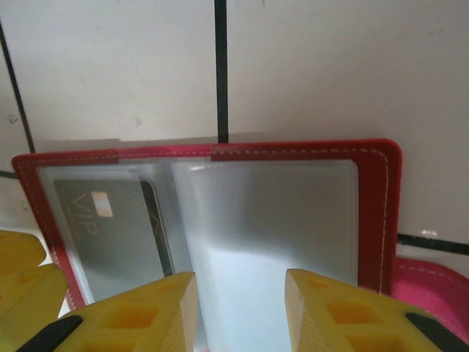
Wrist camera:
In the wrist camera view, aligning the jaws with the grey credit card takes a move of 5.4 centimetres to the left and 0.3 centimetres up.
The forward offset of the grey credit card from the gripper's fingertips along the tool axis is 3.4 centimetres.
